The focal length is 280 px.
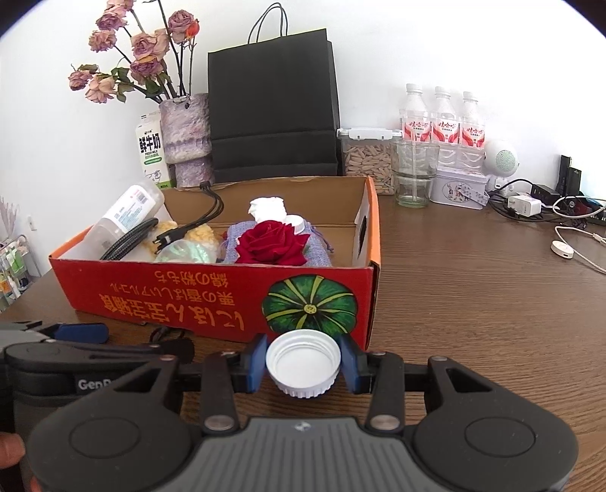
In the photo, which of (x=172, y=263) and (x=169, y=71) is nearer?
(x=172, y=263)

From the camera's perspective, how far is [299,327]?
0.18 m

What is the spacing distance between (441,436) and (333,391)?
4.77 inches

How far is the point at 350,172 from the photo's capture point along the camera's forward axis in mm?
492

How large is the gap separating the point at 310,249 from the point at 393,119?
0.44 meters

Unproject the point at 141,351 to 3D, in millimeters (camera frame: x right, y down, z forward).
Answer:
(-87, 42, 129)

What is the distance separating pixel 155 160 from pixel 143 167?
4.0 cm

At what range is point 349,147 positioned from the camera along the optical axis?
18.37 inches

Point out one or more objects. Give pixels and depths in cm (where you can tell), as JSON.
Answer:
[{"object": "glass", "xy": [415, 174]}, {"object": "red cardboard box", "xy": [212, 299], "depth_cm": 17.9}, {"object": "white bottle cap", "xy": [303, 361], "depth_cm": 13.1}, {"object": "seed container", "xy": [369, 159], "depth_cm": 46.9}, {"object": "black paper bag", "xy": [273, 110], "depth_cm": 45.4}]

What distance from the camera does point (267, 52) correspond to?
0.40m

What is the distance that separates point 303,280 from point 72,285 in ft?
0.80

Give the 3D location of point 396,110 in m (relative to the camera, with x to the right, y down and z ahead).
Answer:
(0.194, -0.341, 0.495)

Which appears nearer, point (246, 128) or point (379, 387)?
point (379, 387)

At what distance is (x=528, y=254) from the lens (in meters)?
0.28

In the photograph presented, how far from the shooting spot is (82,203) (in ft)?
2.65

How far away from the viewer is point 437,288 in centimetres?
24.4

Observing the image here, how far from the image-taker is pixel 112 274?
189 millimetres

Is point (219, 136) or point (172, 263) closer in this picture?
point (172, 263)
